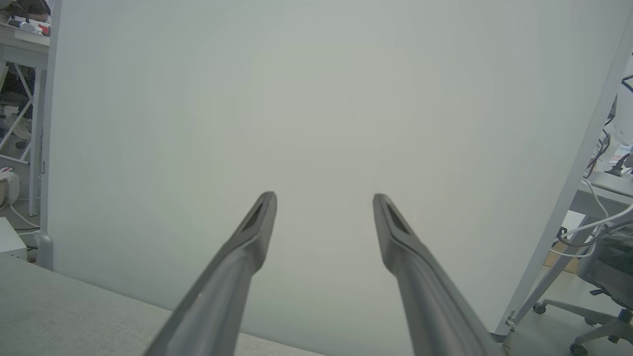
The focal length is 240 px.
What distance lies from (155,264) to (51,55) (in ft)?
1.526

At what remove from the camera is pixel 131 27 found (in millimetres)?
429

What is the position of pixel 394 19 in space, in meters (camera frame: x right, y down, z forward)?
(0.127, -0.249, 0.381)

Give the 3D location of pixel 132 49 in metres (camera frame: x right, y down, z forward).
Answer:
(-0.333, -0.233, 0.433)

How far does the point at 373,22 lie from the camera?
38.4 cm

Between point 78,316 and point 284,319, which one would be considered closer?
point 78,316

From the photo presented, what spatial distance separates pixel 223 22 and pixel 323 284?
50.5 cm

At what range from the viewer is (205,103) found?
43.5cm

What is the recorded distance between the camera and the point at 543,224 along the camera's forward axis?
1.392 ft

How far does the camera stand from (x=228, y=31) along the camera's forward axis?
40.9 cm

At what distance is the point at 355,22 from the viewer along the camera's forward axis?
1.268ft

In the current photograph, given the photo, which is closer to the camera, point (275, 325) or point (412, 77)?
point (412, 77)

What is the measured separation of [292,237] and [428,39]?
40.8cm

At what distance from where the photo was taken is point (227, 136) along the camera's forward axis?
0.444 meters

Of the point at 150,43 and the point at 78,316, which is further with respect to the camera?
the point at 150,43

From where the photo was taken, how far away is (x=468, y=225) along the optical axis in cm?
42.9

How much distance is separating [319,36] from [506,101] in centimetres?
32.4

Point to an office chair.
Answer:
(603, 276)
